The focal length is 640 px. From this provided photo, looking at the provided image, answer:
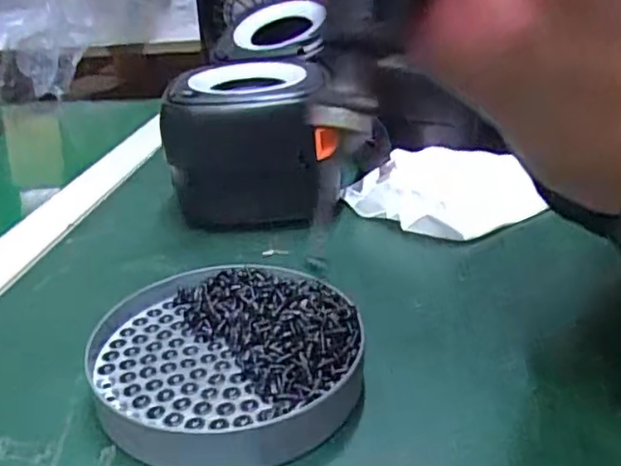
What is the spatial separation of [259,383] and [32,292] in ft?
0.529

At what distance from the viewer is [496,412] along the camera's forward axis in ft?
0.833

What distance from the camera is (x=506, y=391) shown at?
264mm

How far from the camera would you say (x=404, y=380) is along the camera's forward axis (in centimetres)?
27.5

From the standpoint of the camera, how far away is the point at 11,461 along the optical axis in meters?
0.233

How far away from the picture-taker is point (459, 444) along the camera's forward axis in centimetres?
24.2

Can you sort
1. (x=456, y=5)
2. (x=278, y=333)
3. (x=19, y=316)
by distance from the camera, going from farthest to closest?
1. (x=19, y=316)
2. (x=278, y=333)
3. (x=456, y=5)

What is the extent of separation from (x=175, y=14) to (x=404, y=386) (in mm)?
912

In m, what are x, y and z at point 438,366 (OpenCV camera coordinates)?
(0.056, 0.058, 0.284)

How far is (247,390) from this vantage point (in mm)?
250

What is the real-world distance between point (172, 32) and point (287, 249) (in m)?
0.812

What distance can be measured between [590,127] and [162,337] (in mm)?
190

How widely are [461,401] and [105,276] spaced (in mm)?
211

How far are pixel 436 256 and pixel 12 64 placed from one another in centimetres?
86.6

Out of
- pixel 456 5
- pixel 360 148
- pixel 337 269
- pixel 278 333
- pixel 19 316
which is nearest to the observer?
pixel 456 5

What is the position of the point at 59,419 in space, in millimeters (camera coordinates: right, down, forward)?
(-102, 76, 257)

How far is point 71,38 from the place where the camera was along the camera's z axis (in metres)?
0.988

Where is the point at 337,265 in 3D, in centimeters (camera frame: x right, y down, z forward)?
(1.5, 1.9, 36.4)

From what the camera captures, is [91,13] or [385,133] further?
[91,13]

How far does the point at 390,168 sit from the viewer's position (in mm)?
441

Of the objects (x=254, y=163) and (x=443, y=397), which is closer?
(x=443, y=397)

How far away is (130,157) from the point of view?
1.925 ft

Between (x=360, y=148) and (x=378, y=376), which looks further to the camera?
(x=360, y=148)
